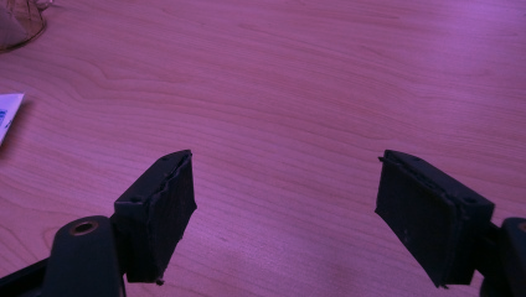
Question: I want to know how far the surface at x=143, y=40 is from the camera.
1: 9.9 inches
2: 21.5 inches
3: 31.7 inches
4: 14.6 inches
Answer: 1

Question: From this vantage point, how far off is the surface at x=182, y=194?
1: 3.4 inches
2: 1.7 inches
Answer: 1

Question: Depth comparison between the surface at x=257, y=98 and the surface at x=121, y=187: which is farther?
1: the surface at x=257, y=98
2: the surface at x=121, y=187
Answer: 1

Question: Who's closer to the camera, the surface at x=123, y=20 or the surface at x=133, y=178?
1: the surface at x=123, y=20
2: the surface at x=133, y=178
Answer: 2

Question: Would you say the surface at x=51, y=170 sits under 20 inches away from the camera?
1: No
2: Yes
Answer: 2

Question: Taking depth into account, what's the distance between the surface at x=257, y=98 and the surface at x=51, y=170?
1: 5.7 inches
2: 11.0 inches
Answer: 1

